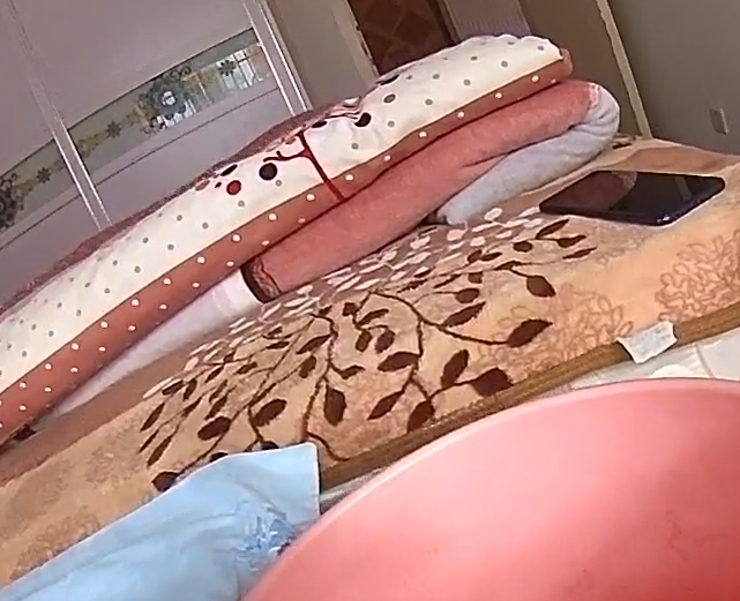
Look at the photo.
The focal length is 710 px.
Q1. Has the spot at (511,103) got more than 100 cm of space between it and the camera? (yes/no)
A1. no

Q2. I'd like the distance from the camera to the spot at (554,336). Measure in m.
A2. The spot at (554,336) sits about 0.415 m away.

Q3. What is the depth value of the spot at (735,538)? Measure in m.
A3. The spot at (735,538) sits about 0.228 m away.

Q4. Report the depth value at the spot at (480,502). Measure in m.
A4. Around 0.266 m.

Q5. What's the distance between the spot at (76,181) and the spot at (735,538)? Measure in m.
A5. 2.790 m

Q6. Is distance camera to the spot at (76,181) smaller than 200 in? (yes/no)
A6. yes

